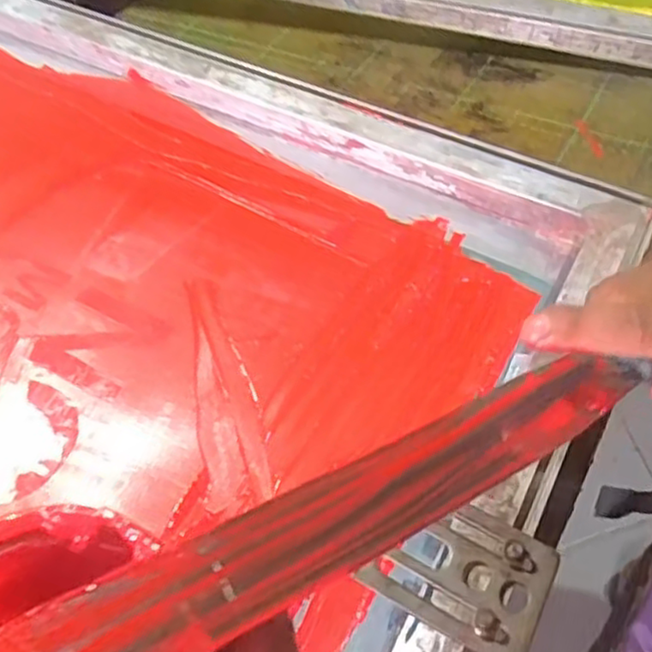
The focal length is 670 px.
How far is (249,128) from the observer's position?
1.654 feet

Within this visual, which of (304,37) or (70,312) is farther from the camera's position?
(304,37)

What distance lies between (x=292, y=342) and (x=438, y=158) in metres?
0.155

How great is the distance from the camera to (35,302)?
0.438 meters

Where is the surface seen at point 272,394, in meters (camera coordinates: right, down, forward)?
(-0.028, 0.037, 0.385)

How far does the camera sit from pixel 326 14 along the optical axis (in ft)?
2.047

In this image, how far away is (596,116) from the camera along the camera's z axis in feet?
1.595

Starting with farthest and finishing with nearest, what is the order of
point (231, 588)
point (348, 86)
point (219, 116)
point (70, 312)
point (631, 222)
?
point (348, 86) → point (219, 116) → point (70, 312) → point (631, 222) → point (231, 588)

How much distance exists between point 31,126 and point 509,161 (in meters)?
0.362

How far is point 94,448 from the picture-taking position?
0.382 m

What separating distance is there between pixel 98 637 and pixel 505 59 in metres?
0.516

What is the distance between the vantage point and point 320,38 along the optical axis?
0.617 meters

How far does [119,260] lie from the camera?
1.487 feet

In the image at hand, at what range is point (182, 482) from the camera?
0.364 metres

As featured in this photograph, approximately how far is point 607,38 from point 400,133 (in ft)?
0.658

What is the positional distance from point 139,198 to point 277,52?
23.0 cm

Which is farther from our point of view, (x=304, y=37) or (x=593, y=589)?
(x=593, y=589)

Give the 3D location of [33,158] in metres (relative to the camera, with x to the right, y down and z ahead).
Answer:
(-0.212, -0.125, 0.516)

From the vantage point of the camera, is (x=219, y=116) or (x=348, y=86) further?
(x=348, y=86)

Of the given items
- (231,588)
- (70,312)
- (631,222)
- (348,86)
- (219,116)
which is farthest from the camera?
(348,86)

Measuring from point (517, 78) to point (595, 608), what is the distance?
975mm

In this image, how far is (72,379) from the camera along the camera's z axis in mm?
406

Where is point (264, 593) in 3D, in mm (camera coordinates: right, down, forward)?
(-14, 67, 183)
